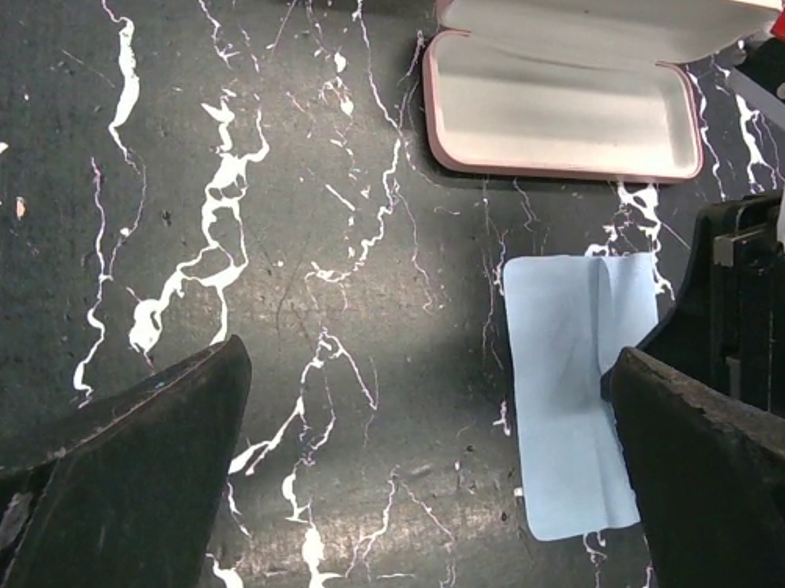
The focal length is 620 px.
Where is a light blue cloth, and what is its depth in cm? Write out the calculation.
Pixel: (576, 308)
Opposite edges: (577, 256), (598, 529)
Size in pixels = sqrt((598 - 577)**2 + (529 - 256)**2) = 274 px
Real size ~ 13.5 cm
Depth = focal length * real size / size in pixels = 620 * 13.5 / 274 = 30.5 cm
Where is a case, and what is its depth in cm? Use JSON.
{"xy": [555, 80], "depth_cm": 32.9}
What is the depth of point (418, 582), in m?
0.260
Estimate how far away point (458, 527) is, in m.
0.271
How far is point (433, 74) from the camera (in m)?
0.292
